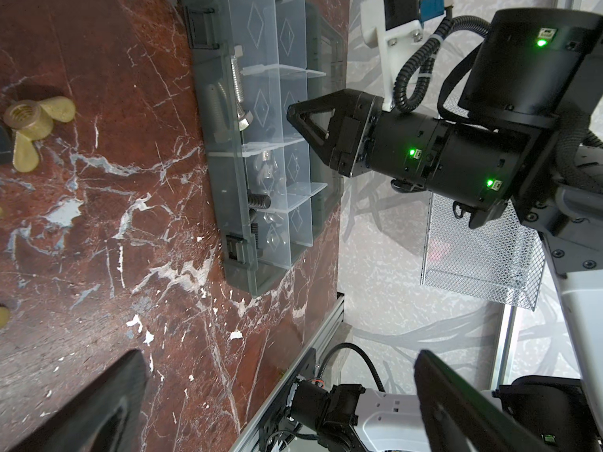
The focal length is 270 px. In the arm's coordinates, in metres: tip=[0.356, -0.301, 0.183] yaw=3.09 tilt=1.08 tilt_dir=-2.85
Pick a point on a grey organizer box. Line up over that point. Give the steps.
Grey organizer box: at (253, 14)
Spot straight below the gripper: (63, 274)
Offset right in the picture ≈ 0.162 m
Offset up in the picture ≈ 0.203 m
Picture right, in the arm's axes = (cos(yaw), sin(yaw)) = (cos(3.09), sin(3.09)) = (-0.999, 0.052)
Picture up, in the arm's axes = (-sin(yaw), cos(yaw)) = (-0.052, -0.999)
Move = offset right × picture right + offset up × picture up = 0.162 × (-0.999, 0.052) + 0.203 × (-0.052, -0.999) = (-0.172, -0.194) m
New position = tip + move = (0.356, -0.301) + (-0.172, -0.194) = (0.184, -0.495) m
Length of the move = √((-0.172)² + (-0.194)²) = 0.259 m
Already lined up (within 0.02 m)? 0.259 ≥ 0.02, so no
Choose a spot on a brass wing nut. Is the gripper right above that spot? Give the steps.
Brass wing nut: at (29, 117)
Spot straight below the gripper: (63, 274)
Offset right in the picture ≈ -0.011 m
Offset up in the picture ≈ 0.092 m
Picture right, in the arm's axes = (cos(yaw), sin(yaw)) = (cos(3.09), sin(3.09)) = (-0.999, 0.052)
Picture up, in the arm's axes = (-sin(yaw), cos(yaw)) = (-0.052, -0.999)
Move = offset right × picture right + offset up × picture up = -0.011 × (-0.999, 0.052) + 0.092 × (-0.052, -0.999) = (0.006, -0.092) m
New position = tip + move = (0.356, -0.301) + (0.006, -0.092) = (0.362, -0.393) m
Length of the move = √(0.006² + (-0.092)²) = 0.092 m
Lined up (within 0.02 m)? 0.092 ≥ 0.02, so no
